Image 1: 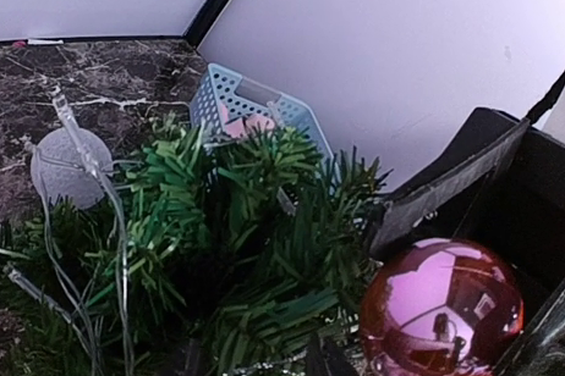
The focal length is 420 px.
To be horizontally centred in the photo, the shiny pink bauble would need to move left.
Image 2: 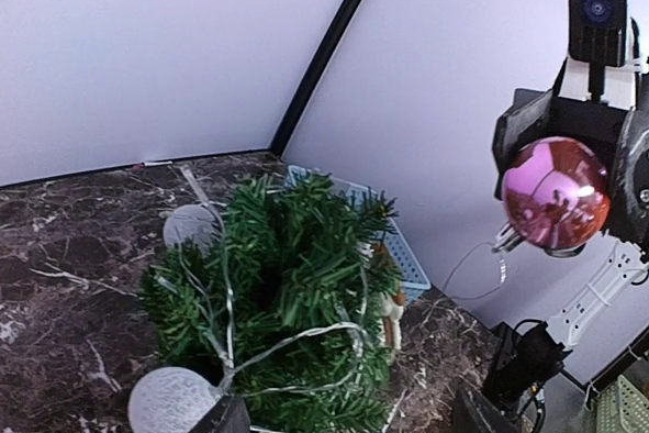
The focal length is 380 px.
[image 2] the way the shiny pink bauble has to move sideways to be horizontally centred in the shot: left.
